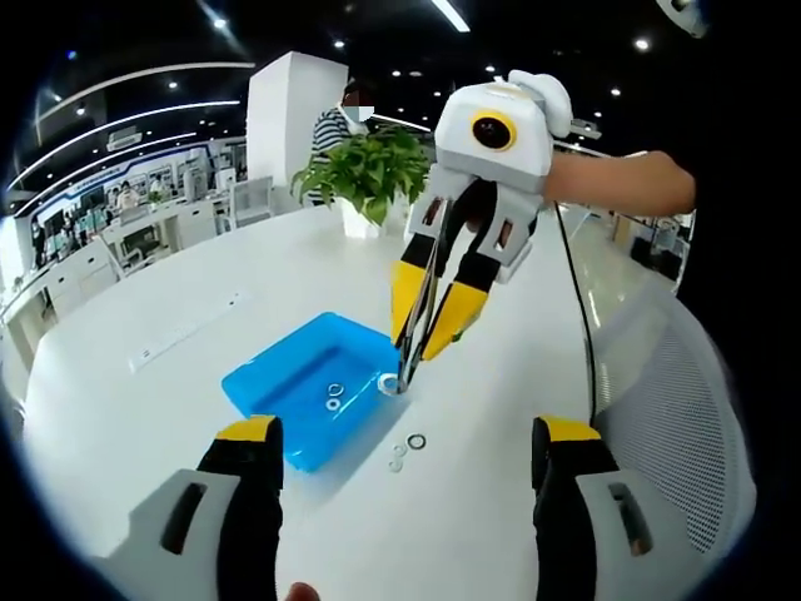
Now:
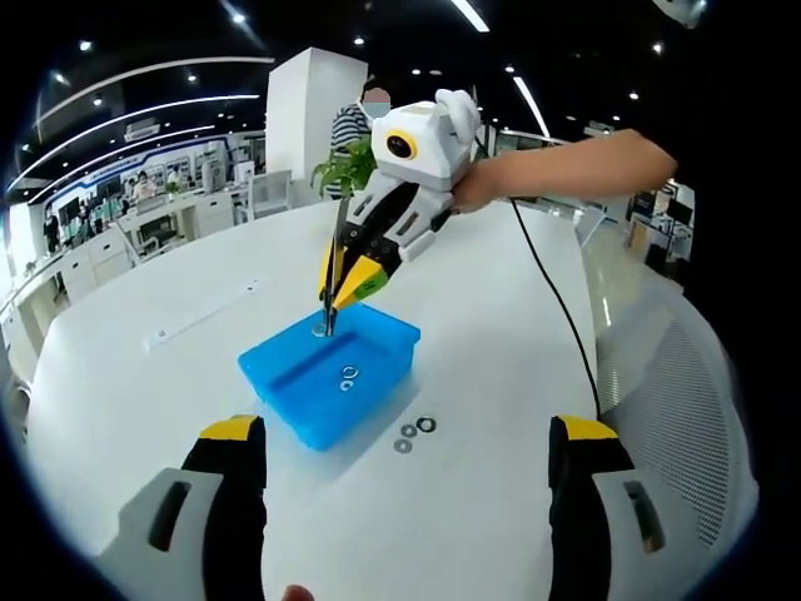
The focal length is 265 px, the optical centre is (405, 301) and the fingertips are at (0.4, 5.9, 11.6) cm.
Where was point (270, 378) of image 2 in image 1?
[255, 399]
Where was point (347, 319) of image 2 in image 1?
[328, 333]
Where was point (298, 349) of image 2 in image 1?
[281, 368]
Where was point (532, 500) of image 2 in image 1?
[523, 510]
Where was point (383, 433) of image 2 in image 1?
[373, 452]
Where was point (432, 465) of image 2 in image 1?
[423, 482]
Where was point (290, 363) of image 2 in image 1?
[274, 382]
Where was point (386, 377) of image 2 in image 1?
[372, 393]
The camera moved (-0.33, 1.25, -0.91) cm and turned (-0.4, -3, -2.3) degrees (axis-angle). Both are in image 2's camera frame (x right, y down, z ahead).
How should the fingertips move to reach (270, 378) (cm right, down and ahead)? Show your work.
Same point in image 1: (255, 399)
Lens distortion: too large to triangulate
Depth by eye ≈ 26.0 cm
Right of the camera ≈ -15.1 cm
Down from the camera ≈ 8.7 cm
From the fingertips = (right, down, depth) - fingertips = (-15.1, 8.7, 26.0) - (0.4, 5.9, 11.6) = (-15.5, 2.8, 14.4) cm
Between the fingers? no
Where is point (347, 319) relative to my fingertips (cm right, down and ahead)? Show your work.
Same point in image 1: (328, 333)
Lens distortion: small
With the camera's turn undone = (328, 333) rotated by (0.4, 3, 2.3) degrees = (342, 328)
Shift in y = 328 - 319 = 9 px, too small to triangulate
Depth by eye ≈ 34.2 cm
Right of the camera ≈ -7.7 cm
Down from the camera ≈ 2.5 cm
From the fingertips = (right, down, depth) - fingertips = (-7.7, 2.5, 34.2) - (0.4, 5.9, 11.6) = (-8.1, -3.4, 22.6) cm
Between the fingers? no
